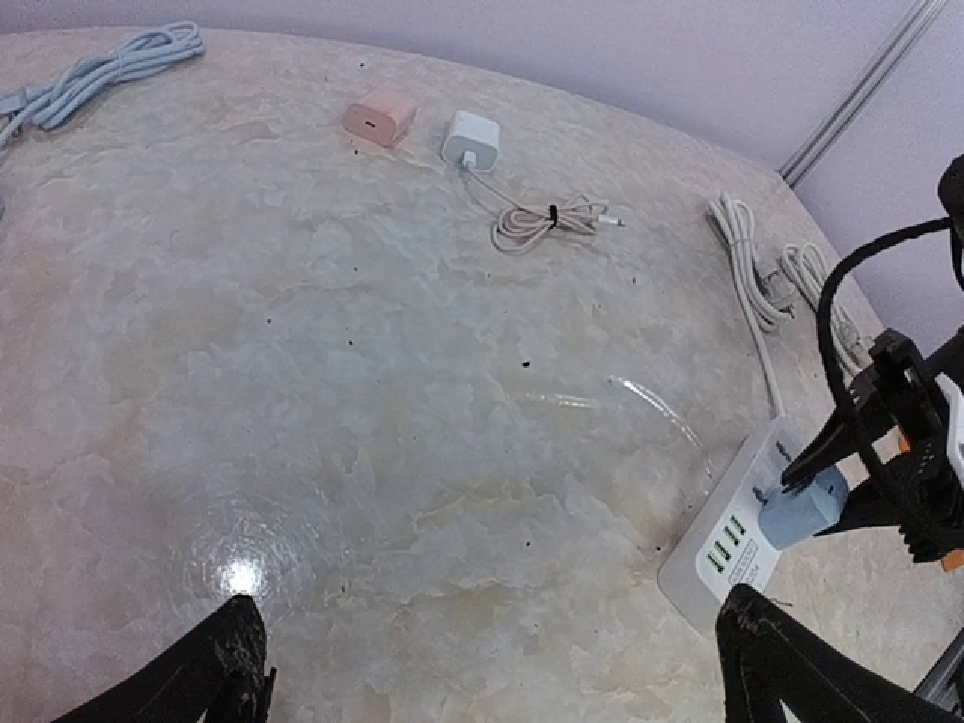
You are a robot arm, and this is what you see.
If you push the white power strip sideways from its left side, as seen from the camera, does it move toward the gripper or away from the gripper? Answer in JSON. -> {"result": "away from the gripper"}
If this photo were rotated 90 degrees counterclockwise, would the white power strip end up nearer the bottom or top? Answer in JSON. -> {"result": "top"}
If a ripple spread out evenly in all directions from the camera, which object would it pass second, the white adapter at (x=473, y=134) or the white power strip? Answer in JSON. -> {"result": "the white adapter"}
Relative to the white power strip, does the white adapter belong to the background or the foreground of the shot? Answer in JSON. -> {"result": "the background"}
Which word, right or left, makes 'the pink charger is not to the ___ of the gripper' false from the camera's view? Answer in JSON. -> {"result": "left"}
